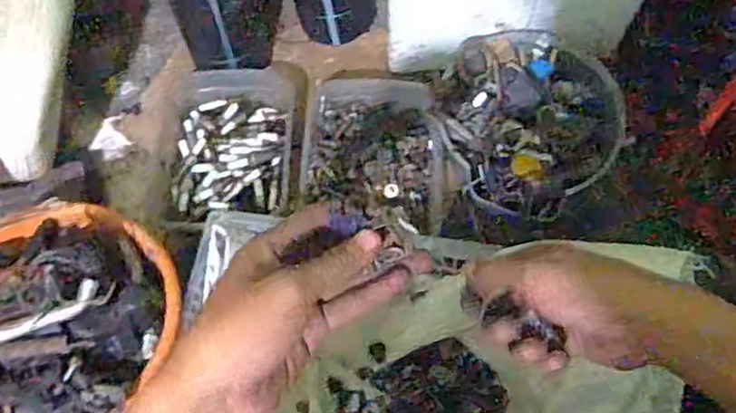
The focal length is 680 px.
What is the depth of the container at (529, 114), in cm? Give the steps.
Opposite edges: (440, 118), (626, 118)
Actual span ≈ 23.5 cm
Span in pixels = 626 - 440 = 186 px
Distance = focal length × actual span / span in pixels = 680 × 23.5 / 186 = 85.9 cm
